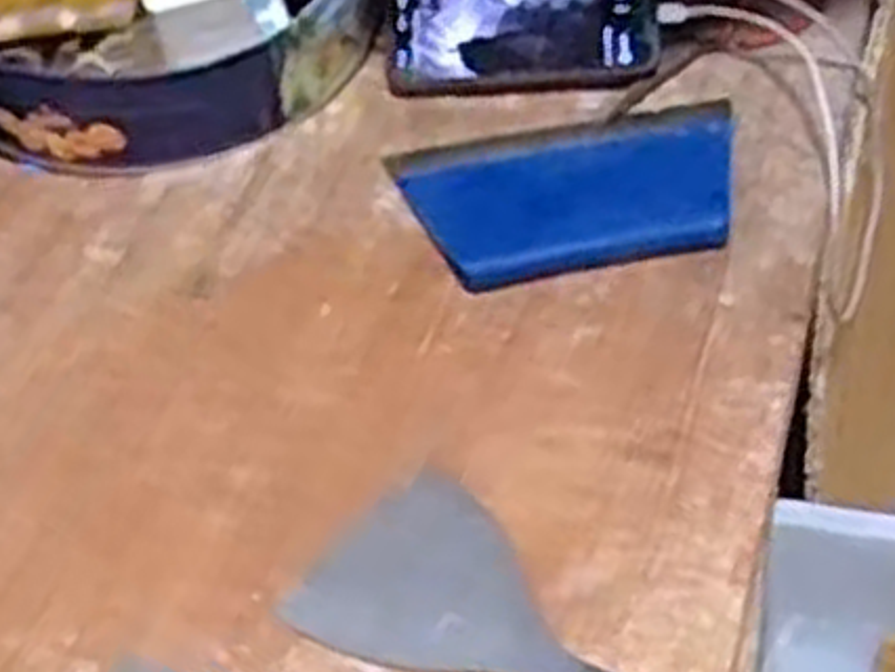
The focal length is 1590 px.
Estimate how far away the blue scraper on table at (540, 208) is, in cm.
85.9
